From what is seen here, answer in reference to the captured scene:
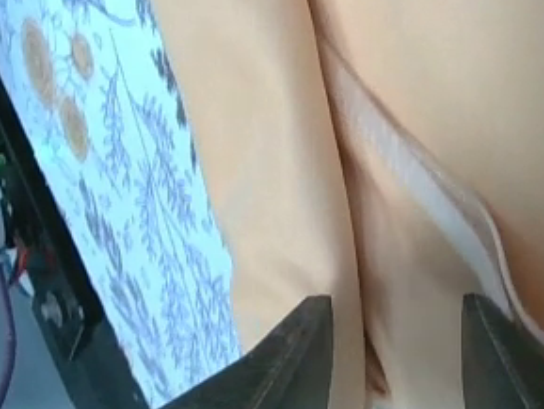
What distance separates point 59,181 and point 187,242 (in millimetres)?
127

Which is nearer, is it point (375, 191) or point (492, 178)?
point (492, 178)

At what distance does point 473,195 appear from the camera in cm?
14.0

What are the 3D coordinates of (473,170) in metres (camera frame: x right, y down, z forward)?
(0.039, -0.007, 0.140)

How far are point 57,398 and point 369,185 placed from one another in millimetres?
379

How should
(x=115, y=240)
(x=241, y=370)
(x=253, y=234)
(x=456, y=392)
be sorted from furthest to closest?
(x=115, y=240) > (x=253, y=234) > (x=456, y=392) > (x=241, y=370)

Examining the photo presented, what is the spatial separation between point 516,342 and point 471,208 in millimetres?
38

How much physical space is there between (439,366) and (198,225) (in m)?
0.11

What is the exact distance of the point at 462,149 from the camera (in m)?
0.14

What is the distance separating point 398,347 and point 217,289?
0.302ft

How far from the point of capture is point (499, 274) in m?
0.14

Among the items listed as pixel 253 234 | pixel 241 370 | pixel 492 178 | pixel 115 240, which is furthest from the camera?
pixel 115 240

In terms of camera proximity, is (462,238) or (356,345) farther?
(356,345)

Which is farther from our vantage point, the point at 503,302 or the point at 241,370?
the point at 503,302

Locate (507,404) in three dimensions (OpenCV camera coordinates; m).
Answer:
(0.029, 0.024, 0.087)

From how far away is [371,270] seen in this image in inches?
6.84

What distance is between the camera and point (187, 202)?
255 mm

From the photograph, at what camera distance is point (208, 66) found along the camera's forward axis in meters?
0.18

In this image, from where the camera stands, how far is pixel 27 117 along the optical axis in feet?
1.26

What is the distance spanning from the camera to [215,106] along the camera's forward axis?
18.2 centimetres

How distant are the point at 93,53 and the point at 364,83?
0.16 metres

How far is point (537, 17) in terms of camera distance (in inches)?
4.69

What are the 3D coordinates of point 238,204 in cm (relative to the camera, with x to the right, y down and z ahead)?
(-0.8, 0.0, 18.4)
